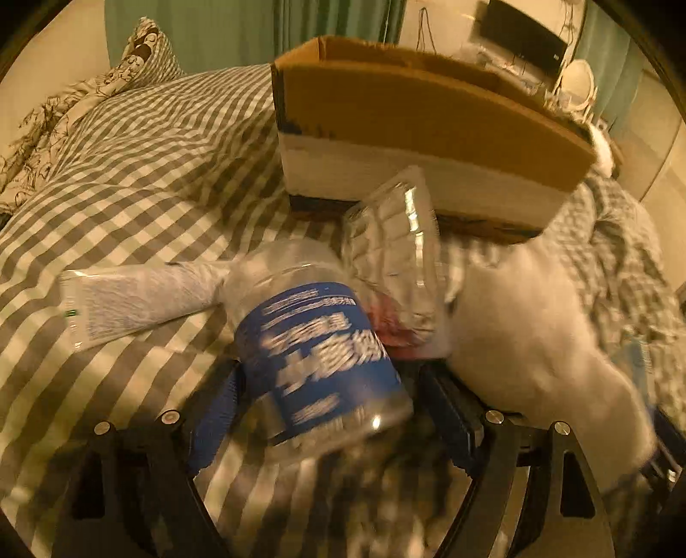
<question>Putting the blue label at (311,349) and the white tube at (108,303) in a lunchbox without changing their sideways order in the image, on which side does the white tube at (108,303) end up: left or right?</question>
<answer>left</answer>
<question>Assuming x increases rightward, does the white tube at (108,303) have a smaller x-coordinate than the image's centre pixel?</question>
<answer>yes</answer>
